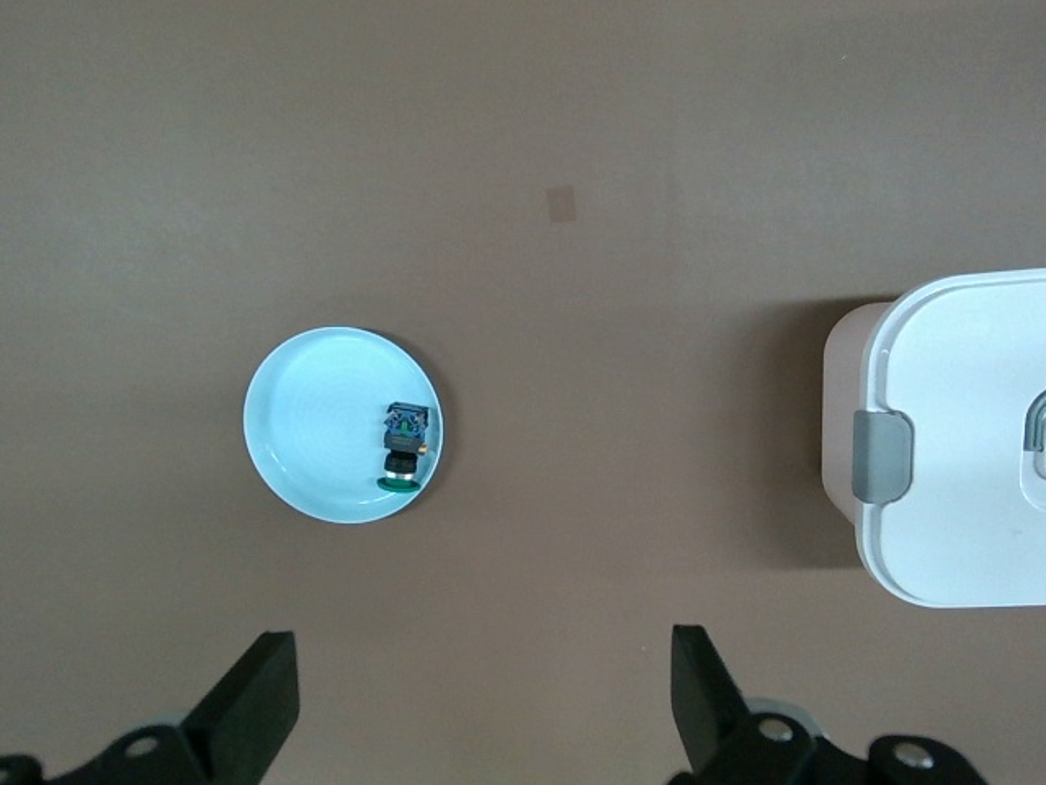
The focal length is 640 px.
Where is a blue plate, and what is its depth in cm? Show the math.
Position in the image: (319, 409)
Endpoints: (244, 426), (443, 426)
Apparent size = 443 - 244 = 199 px
Real size ≈ 18.4 cm
Depth = focal length × real size / apparent size = 640 × 18.4 / 199 = 59.2 cm
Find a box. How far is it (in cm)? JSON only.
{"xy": [965, 435], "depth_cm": 42.5}
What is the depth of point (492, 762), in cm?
65.3
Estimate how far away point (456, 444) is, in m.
0.596
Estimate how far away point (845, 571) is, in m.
0.605
